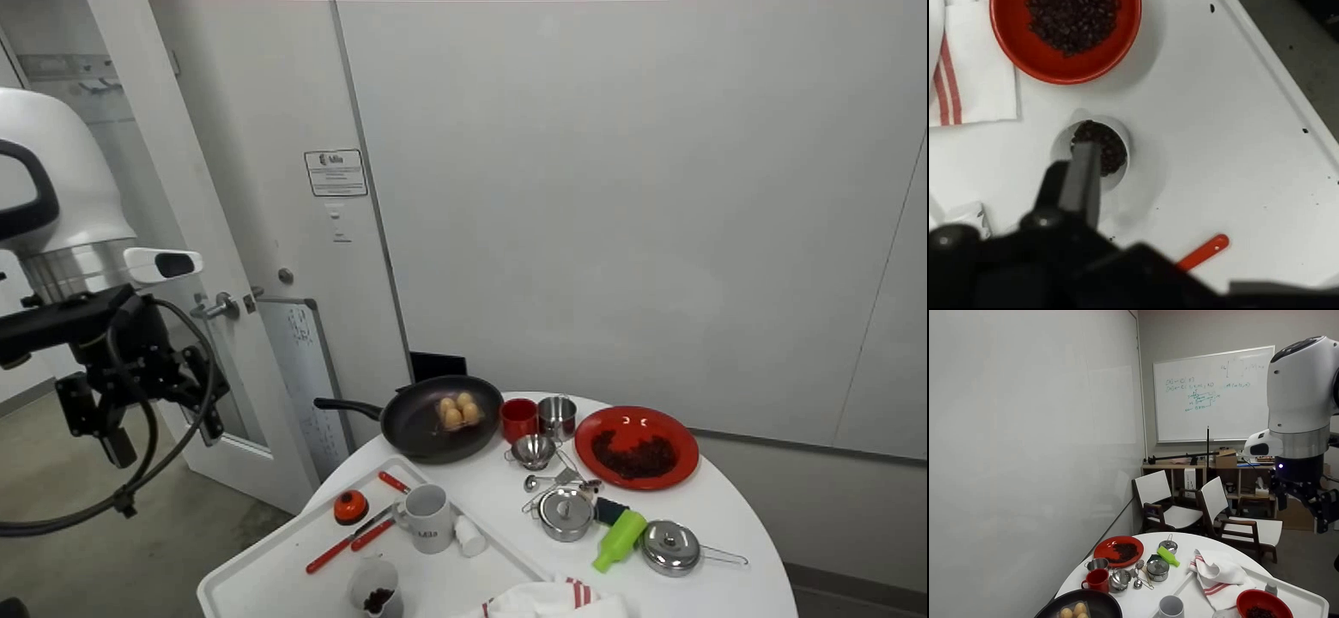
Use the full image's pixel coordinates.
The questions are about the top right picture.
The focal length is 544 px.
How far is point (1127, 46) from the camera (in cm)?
59.2
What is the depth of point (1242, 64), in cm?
61.6
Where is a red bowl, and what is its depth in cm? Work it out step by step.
Position in the image: (1010, 6)
Edge pixels: (989, 6), (1141, 6)
Span in pixels = 1141 − 989 = 152 px
Actual span ≈ 16.5 cm
Depth = focal length × actual span ÷ span in pixels = 544 × 16.5 ÷ 152 = 59.1 cm
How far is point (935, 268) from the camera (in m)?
0.099
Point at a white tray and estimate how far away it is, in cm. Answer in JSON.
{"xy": [1231, 79], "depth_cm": 61.9}
